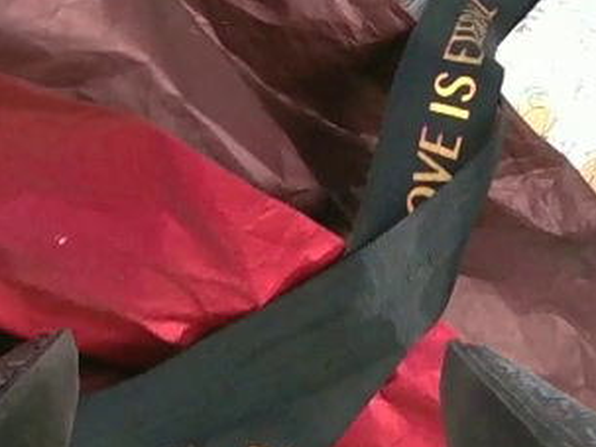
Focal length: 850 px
I want to know how far point (176, 4) is from the camera. Use a full sentence.

Measured from the camera, point (176, 4) is 18.7 cm away.

Estimate how far from the lens point (419, 152) is. Use a full sentence.

The image puts point (419, 152) at a depth of 19.5 cm.

How far back from the lens is point (398, 32)? Use a full sentence.

From the viewpoint of this photo, point (398, 32) is 22.4 cm away.

From the camera, how far is point (351, 255)? Use a full sentence.

Point (351, 255) has a depth from the camera of 17.9 cm.

What's the distance from my viewpoint to point (83, 63)? Use a full sentence.

The depth at point (83, 63) is 16.7 cm.

In this picture, how far from the camera is point (537, 164)? Use a full sentence.

From where the picture was taken, point (537, 164) is about 27.0 cm away.

Report the point-to-point distance between point (83, 63) and point (398, 32). Tell me briefly.

Straight-line distance, point (83, 63) to point (398, 32): 9.1 cm.

Is point (150, 239) at less than 9 cm from the camera? True or false?

False

